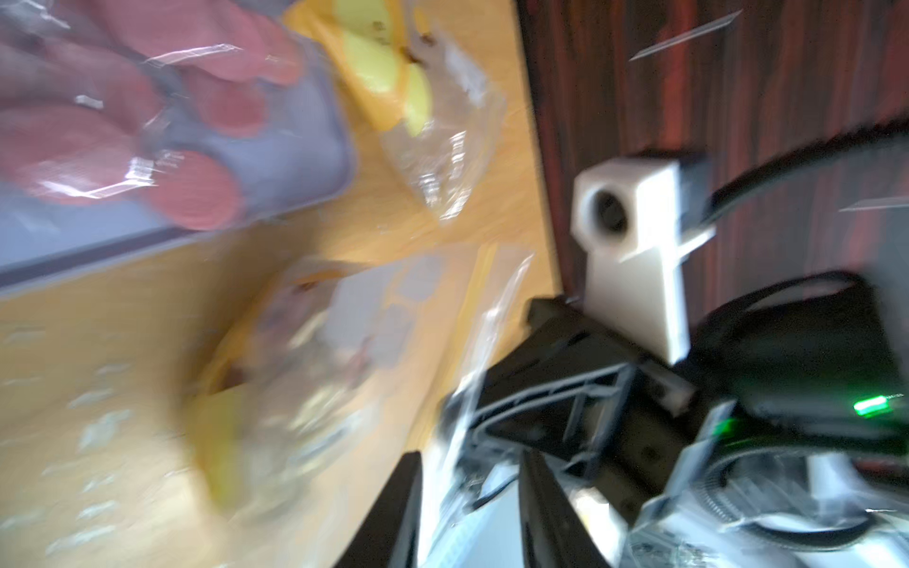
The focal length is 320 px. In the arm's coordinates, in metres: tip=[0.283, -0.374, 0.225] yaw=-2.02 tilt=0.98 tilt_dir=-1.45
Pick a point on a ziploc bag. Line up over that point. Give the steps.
Ziploc bag: at (431, 103)
Going straight down, the gripper lands at: (232, 362)
Offset right in the image ≈ 0.123 m
Offset up in the image ≈ 0.197 m
Image right, in the arm's axes = (cos(yaw), sin(yaw)) = (cos(-2.02), sin(-2.02)) = (-0.434, -0.901)
Image up, in the arm's axes = (-sin(yaw), cos(yaw)) = (0.901, -0.434)
Move = offset right * image right + offset up * image up = 0.123 * (-0.434, -0.901) + 0.197 * (0.901, -0.434) = (0.124, -0.196) m
New position = tip + move = (0.283, -0.374) + (0.124, -0.196) = (0.407, -0.570) m
Distance to move = sqrt(0.124^2 + (-0.196)^2) = 0.232 m
Lined up before moving (within 0.02 m)? 0.232 >= 0.02, so no
